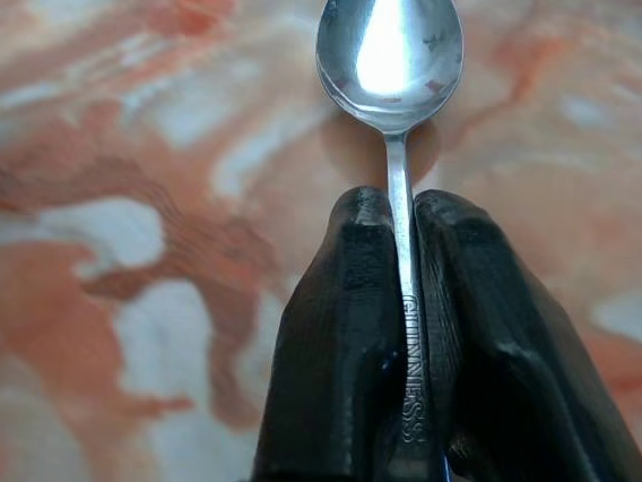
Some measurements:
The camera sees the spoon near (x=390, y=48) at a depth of 13 centimetres.
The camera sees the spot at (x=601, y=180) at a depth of 12 centimetres.
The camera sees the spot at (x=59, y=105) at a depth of 15 centimetres.
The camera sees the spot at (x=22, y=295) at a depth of 12 centimetres.
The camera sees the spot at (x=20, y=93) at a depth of 15 centimetres.
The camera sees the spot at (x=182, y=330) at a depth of 11 centimetres.
